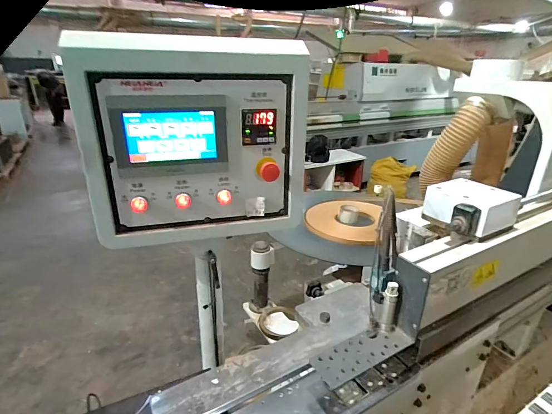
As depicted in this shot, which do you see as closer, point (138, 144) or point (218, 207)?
point (138, 144)

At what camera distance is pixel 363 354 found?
2.344 feet

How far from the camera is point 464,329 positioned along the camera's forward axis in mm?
864

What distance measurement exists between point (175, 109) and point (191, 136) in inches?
2.16

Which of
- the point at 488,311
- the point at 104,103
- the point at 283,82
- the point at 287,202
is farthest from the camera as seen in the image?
the point at 488,311

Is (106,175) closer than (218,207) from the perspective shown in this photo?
Yes

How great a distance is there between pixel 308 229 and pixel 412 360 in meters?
0.728

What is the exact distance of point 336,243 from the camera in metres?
1.434

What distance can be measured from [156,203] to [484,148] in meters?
1.279

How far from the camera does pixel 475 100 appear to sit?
1135 millimetres

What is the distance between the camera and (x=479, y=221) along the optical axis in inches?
30.53

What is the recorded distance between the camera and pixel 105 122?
23.13 inches

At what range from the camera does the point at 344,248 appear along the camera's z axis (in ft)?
4.682

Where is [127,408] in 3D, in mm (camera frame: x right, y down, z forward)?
(-330, 447, 757)

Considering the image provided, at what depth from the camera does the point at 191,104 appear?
61.5cm

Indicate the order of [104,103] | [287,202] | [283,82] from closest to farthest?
[104,103] < [283,82] < [287,202]

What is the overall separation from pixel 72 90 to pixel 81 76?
3.2cm

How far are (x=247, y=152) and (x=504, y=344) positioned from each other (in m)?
1.206

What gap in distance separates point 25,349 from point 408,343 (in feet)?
6.458

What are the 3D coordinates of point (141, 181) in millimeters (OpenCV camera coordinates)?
(-254, -48, 646)

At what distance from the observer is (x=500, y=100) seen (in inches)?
44.11

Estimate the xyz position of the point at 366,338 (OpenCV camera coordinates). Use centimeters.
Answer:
(20.1, 29.0, 75.6)
